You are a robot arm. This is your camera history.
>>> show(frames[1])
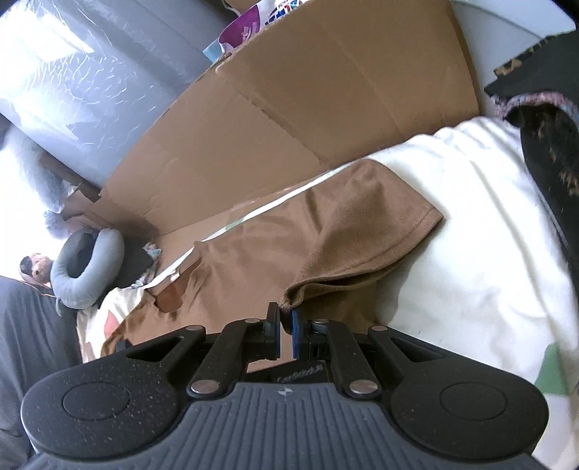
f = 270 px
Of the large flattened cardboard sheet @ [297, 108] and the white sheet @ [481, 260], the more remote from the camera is the large flattened cardboard sheet.
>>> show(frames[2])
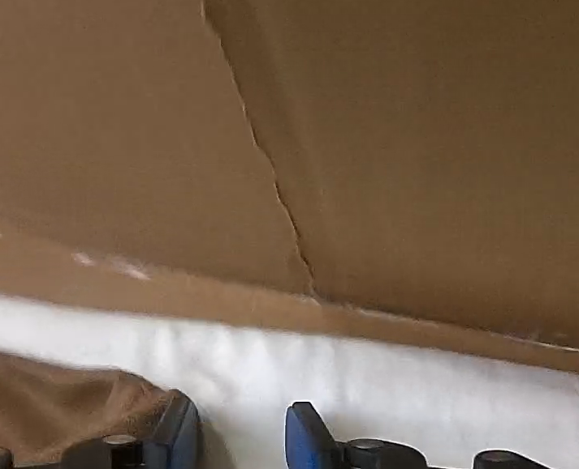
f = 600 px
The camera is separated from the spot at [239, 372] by 180mm.
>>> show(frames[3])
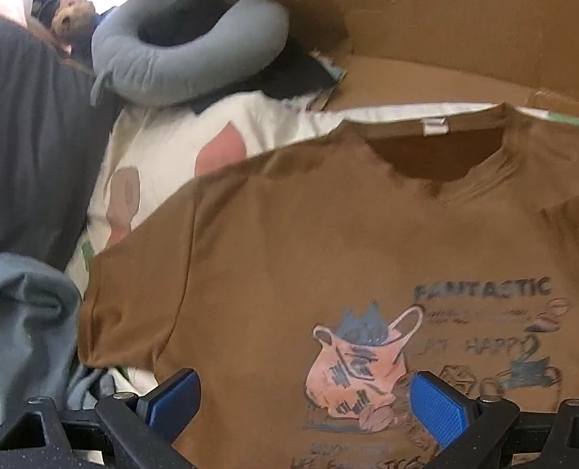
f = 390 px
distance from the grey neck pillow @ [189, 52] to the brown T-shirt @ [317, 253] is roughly 315mm
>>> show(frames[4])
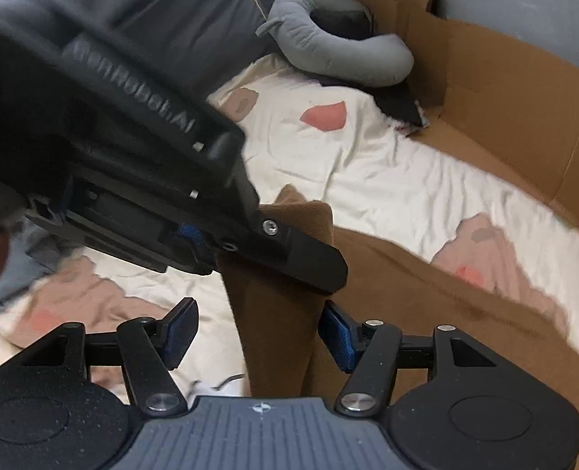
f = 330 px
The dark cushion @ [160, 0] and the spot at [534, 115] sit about 689mm from each other.
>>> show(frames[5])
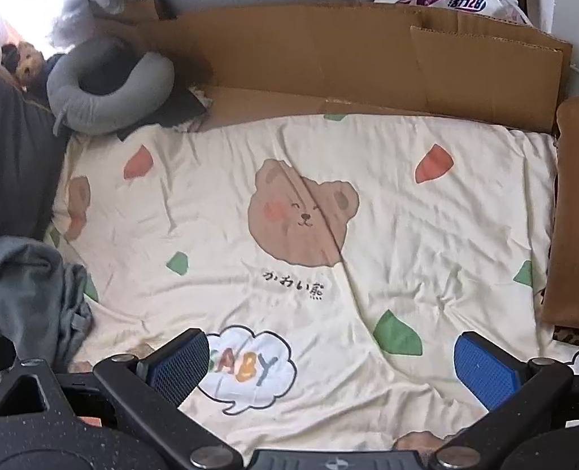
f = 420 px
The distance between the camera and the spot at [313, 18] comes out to 664mm.
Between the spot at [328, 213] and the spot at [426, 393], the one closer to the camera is the spot at [426, 393].
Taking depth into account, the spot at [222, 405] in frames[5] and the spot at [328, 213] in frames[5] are 339mm apart.
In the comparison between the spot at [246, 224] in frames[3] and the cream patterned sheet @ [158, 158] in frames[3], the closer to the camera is the spot at [246, 224] in frames[3].
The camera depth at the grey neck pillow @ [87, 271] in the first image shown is 542mm.
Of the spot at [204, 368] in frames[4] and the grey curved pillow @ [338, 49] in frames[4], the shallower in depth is the spot at [204, 368] in frames[4].
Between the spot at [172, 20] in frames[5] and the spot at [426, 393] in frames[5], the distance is 850mm.
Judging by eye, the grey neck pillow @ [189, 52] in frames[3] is 467mm from the camera.
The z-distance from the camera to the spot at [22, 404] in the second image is 170mm.
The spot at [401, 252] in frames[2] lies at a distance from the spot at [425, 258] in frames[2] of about 7mm.
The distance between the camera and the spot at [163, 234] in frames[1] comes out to 686mm.
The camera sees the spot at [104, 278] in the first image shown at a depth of 554mm.
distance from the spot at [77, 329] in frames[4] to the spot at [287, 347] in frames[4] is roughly 86mm
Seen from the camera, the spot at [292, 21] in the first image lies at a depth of 171mm.
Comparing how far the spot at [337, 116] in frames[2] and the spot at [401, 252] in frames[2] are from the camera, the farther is the spot at [401, 252] in frames[2].
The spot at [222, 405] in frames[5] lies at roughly 570mm from the camera.
